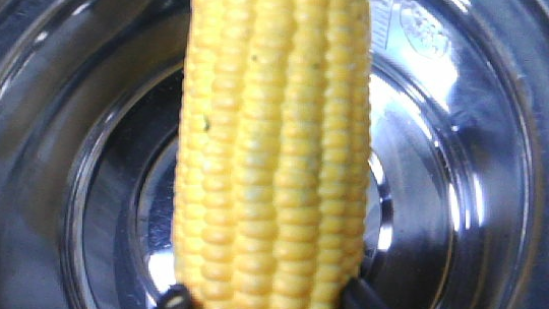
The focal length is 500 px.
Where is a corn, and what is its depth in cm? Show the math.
Location: (270, 180)
Edges: (176, 193), (364, 193)
Span in the image = 364 − 176 = 188 px
True span ≈ 4.2 cm
Distance from the camera = focal length × true span ÷ span in the image = 500 × 4.2 ÷ 188 = 11.2 cm
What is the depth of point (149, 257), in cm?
25.1
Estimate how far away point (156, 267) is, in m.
0.250
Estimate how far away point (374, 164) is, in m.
0.236
